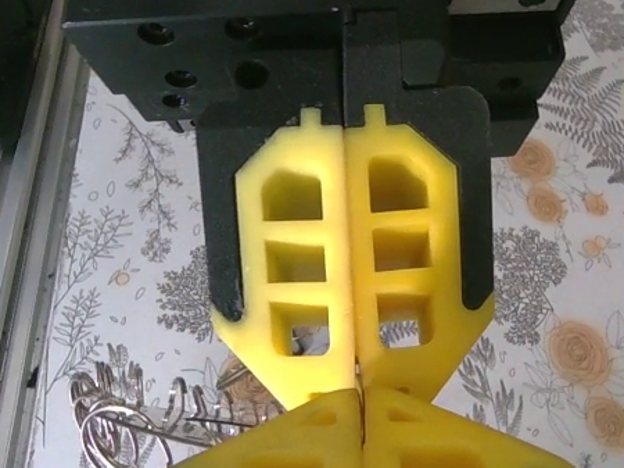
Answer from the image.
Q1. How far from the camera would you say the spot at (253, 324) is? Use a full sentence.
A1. The spot at (253, 324) is at a depth of 97 millimetres.

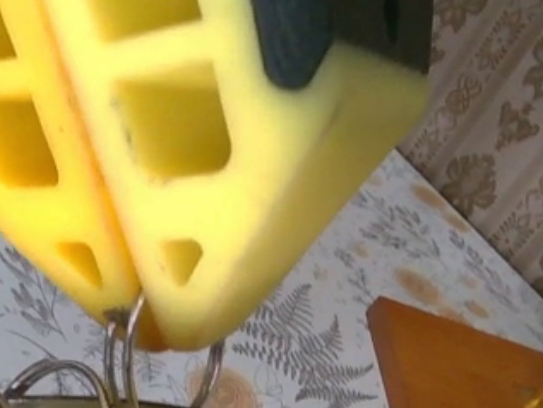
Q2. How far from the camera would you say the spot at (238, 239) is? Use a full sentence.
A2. The spot at (238, 239) is at a depth of 61 millimetres.

